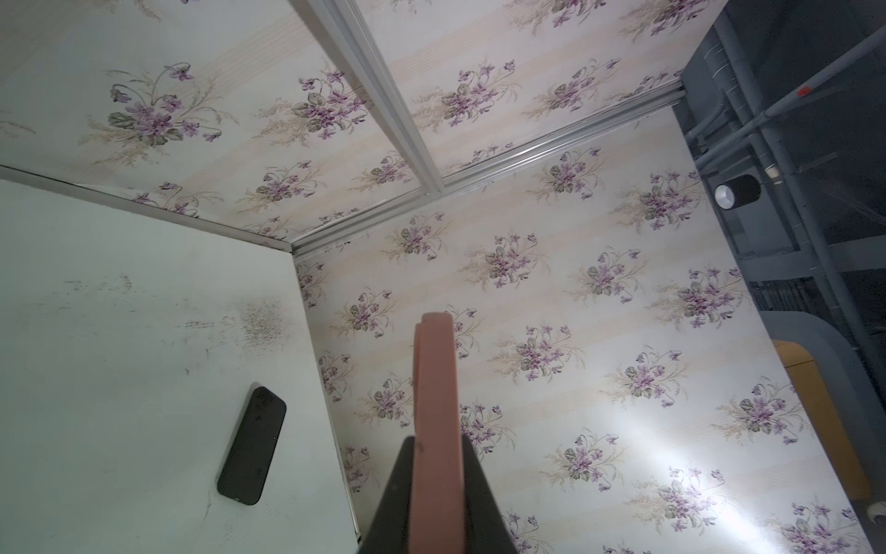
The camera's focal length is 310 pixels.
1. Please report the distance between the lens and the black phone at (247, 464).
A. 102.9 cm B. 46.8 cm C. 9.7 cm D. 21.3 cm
B
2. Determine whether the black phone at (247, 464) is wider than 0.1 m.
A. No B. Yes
A
